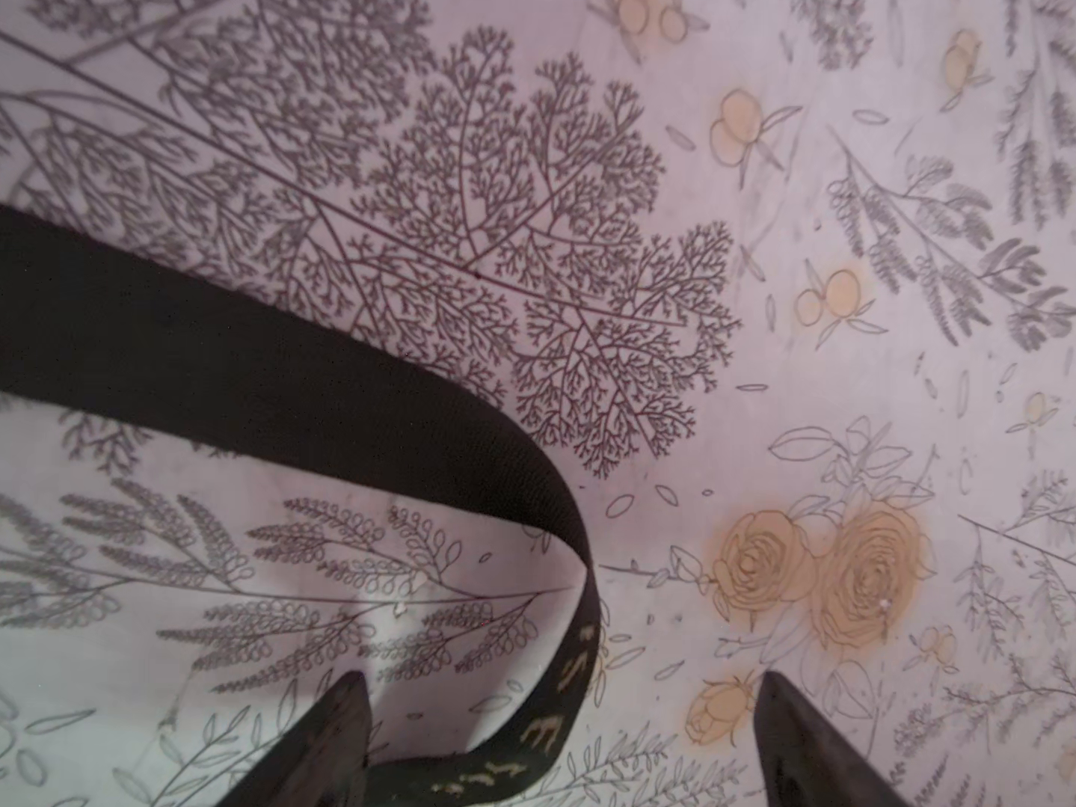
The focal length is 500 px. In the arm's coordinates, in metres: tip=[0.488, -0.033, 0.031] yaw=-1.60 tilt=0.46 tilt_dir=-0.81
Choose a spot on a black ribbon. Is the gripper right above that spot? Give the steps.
Black ribbon: pixel (45, 316)
Going straight down, the gripper lands at: (532, 641)
Offset right in the picture: about -0.076 m
Offset up in the picture: about 0.067 m
Picture right, in the arm's axes = (cos(yaw), sin(yaw)) = (cos(-1.60), sin(-1.60)) = (-0.029, -1.000)
Picture up, in the arm's axes = (-sin(yaw), cos(yaw)) = (1.000, -0.029)
Move = offset right * picture right + offset up * picture up = -0.076 * (-0.029, -1.000) + 0.067 * (1.000, -0.029) = (0.069, 0.074) m
Goal = tip + move = (0.488, -0.033) + (0.069, 0.074) = (0.557, 0.041) m
Length of the move = sqrt(0.069^2 + 0.074^2) = 0.101 m
Lined up (within 0.02 m)? 0.101 >= 0.02, so no
